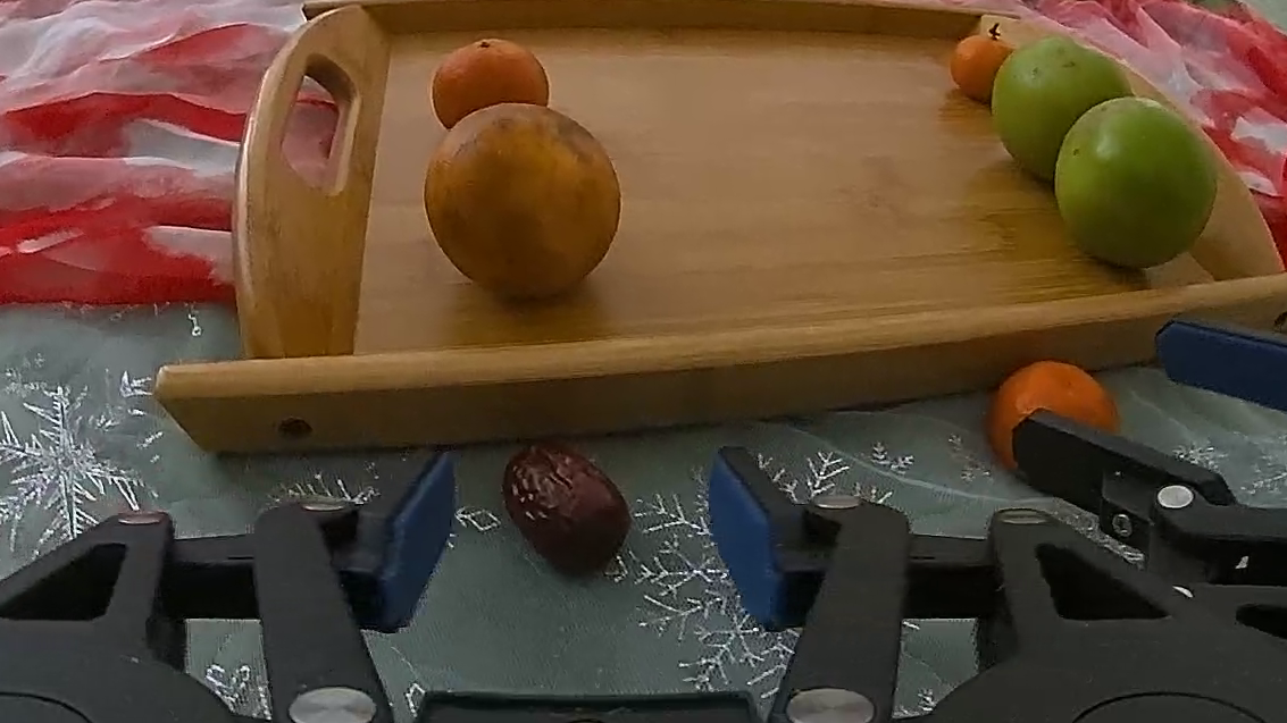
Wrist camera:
> In top-left-origin pixel coordinates, is the y of the dark red date at (566, 506) minus the y of the small tangerine at (490, 81) positive or negative?
positive
> With image rows numbered from the top starting at zero, is the row number of the dark red date at (566, 506) larger than that of the small tangerine at (490, 81)?
yes
> Should the photographer's focus distance for the small tangerine at (490, 81) be set nearer or farther compared with that for the dark red date at (566, 506)?
farther
